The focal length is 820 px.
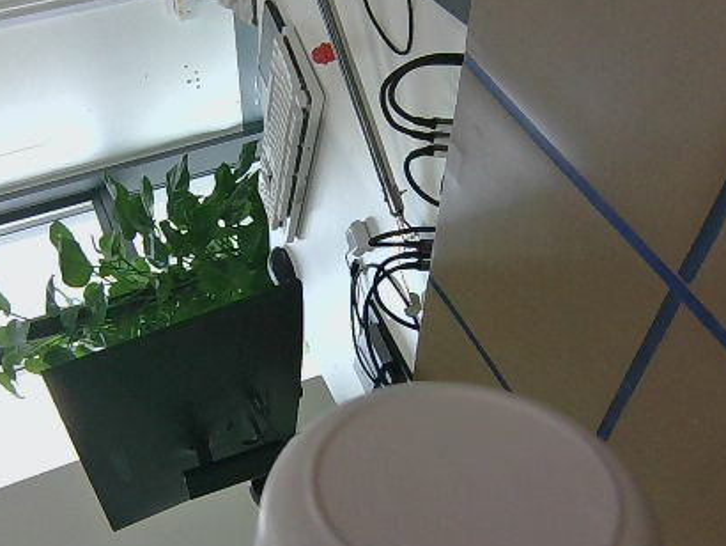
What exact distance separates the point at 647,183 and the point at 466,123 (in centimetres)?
19.3

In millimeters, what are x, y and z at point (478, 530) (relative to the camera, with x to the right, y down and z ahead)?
(15, 33, 104)

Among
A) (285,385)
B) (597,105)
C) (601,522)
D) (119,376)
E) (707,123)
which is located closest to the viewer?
(601,522)

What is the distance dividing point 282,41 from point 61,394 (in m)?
0.565

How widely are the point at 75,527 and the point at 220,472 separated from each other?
5.278 feet

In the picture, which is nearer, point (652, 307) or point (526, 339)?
point (652, 307)

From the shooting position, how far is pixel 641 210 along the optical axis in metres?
0.477

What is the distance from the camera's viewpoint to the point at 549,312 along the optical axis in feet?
1.977

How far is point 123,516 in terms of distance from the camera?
1.235 metres

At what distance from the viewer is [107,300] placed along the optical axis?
2943 mm

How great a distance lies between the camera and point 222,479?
3.618 ft

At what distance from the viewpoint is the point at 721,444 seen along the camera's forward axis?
1.555ft

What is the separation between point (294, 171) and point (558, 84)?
2.639 ft

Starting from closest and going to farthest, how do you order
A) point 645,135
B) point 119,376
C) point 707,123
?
1. point 707,123
2. point 645,135
3. point 119,376

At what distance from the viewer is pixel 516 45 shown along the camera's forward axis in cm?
54.1

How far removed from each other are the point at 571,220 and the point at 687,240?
0.103 metres

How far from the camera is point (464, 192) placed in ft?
2.192

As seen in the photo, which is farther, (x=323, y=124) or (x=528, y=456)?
(x=323, y=124)

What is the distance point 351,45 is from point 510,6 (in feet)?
1.496

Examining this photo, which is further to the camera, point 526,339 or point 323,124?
point 323,124

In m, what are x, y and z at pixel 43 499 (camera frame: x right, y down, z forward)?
(-1.003, 0.709, 2.530)

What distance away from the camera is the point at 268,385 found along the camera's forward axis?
1107mm

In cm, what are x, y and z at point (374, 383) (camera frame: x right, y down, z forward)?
(1.7, 16.4, 121.9)
